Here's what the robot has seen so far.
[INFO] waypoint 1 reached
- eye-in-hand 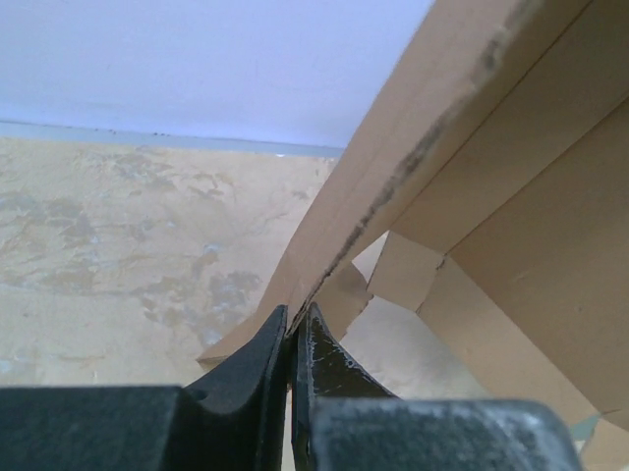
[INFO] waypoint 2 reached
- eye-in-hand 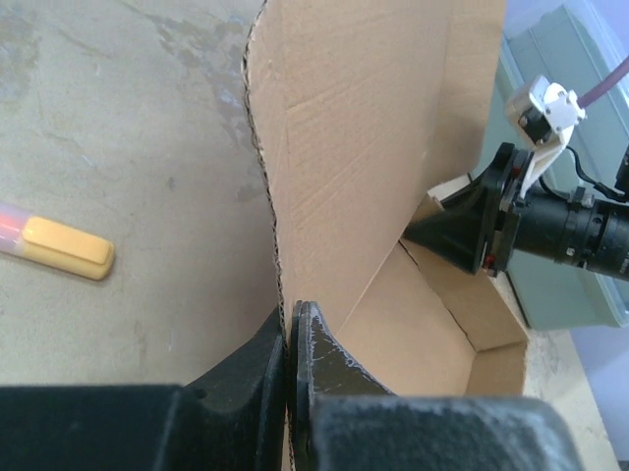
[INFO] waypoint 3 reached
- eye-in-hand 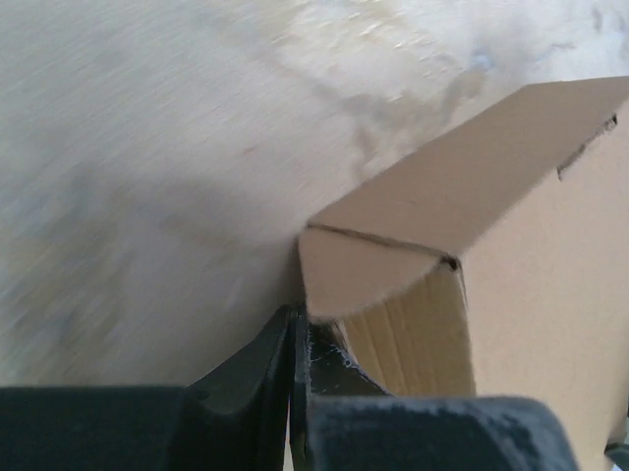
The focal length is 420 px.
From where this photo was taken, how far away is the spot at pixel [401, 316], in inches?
Somewhere near 4.5 in.

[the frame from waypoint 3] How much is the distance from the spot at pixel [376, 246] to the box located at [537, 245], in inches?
Estimated: 2.3 in.

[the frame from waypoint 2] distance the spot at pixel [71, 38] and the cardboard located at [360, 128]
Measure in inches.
Estimated: 8.7 in.

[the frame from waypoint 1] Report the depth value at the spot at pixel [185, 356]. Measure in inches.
It's roughly 14.9 in from the lens.

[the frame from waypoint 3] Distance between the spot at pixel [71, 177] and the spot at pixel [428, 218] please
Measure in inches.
Best guess: 3.9 in.

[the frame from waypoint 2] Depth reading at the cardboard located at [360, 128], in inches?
Roughly 8.2 in.

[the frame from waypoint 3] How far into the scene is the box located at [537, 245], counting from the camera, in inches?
Maybe 5.5 in.

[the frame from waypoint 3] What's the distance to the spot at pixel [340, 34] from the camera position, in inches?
5.8 in from the camera.

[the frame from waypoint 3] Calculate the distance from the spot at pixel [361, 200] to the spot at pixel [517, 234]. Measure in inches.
Looks like 2.1 in.

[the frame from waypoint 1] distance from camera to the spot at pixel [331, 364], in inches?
It's about 3.6 in away.

